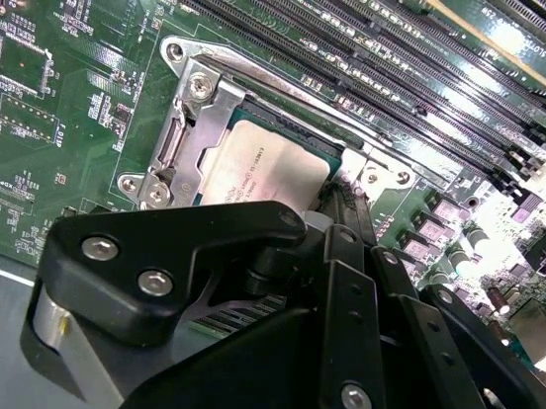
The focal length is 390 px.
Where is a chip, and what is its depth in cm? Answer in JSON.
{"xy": [268, 168], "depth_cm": 14.7}
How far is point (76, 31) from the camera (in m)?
0.131
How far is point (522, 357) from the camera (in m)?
0.198
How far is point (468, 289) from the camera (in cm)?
18.7
